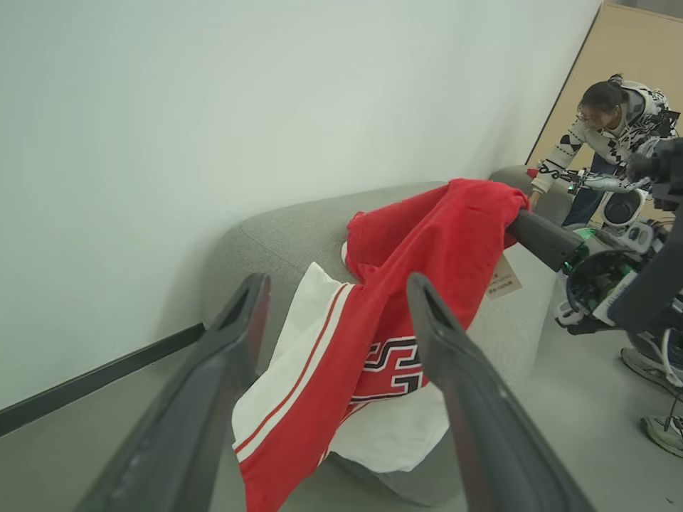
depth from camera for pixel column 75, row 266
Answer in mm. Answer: Around 477 millimetres
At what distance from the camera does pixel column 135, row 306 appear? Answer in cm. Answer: Around 59.4 centimetres
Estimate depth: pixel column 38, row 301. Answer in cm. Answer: Around 45.4 centimetres
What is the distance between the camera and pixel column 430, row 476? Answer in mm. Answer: Around 464 millimetres
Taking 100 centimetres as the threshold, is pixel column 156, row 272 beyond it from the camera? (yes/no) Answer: No
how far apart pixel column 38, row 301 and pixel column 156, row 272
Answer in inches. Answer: Around 6.9 inches
